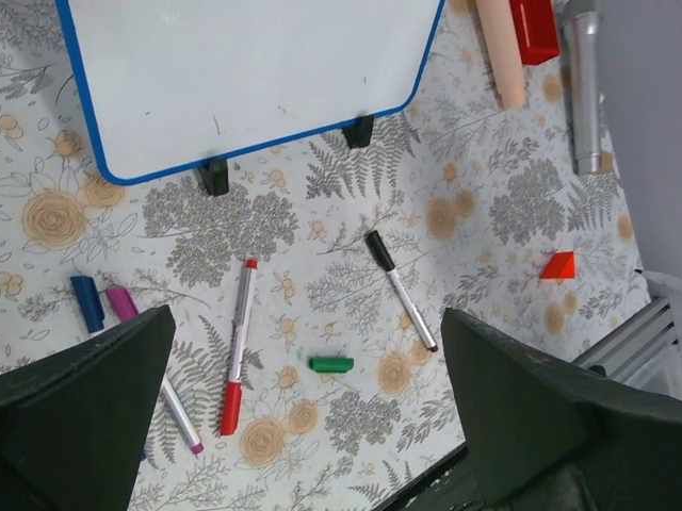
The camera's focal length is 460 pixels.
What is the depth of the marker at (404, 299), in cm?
48.1
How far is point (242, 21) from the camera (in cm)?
29.4
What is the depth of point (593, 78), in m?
0.60
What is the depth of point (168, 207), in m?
0.36
